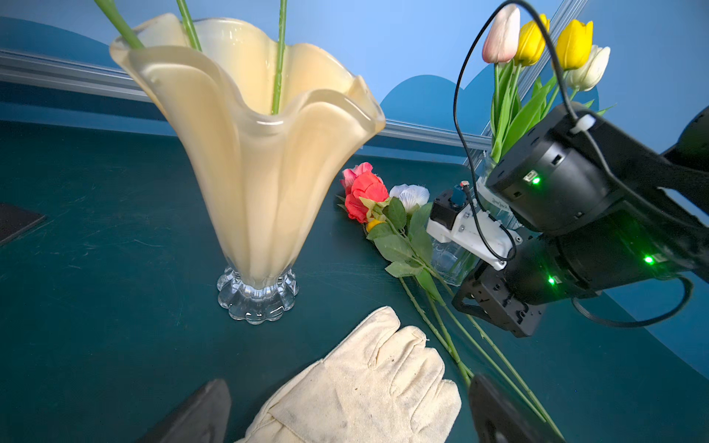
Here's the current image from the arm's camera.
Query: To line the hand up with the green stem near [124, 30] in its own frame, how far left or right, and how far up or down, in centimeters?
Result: Left: 9.9 centimeters, up: 11.5 centimeters.
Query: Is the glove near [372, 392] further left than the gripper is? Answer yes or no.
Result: No.
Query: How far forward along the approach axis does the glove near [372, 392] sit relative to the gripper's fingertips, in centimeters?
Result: 9.4 centimeters.
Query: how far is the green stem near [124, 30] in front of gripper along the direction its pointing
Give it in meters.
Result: 0.073 meters.
